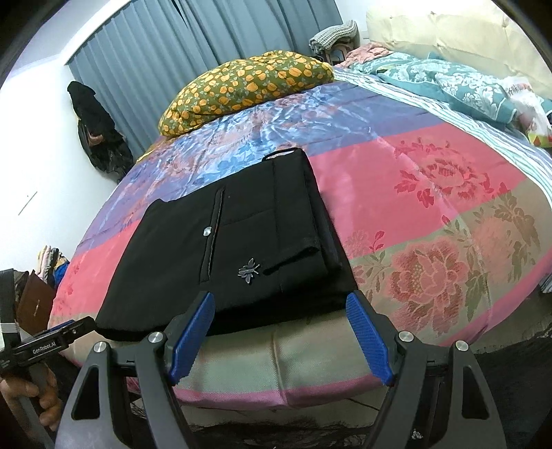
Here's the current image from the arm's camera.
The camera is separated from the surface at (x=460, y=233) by one hundred sixty-eight millimetres.
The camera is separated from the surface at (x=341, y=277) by one hundred sixty-one millimetres.
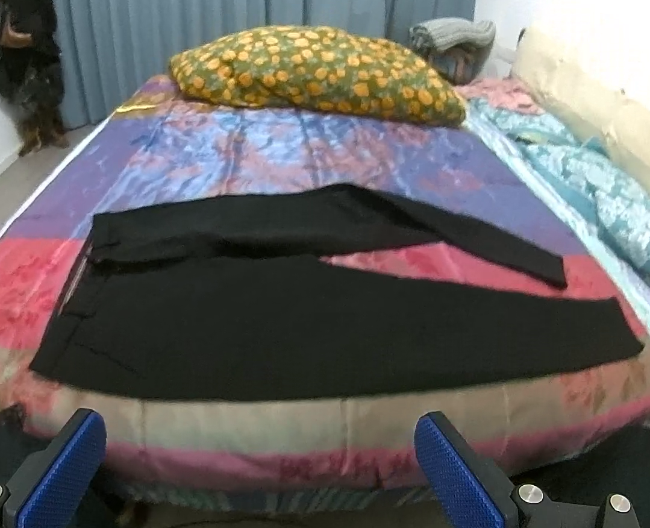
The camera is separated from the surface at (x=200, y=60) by one thousand one hundred seventeen millimetres.
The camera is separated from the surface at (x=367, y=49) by one thousand one hundred twenty-eight millimetres.
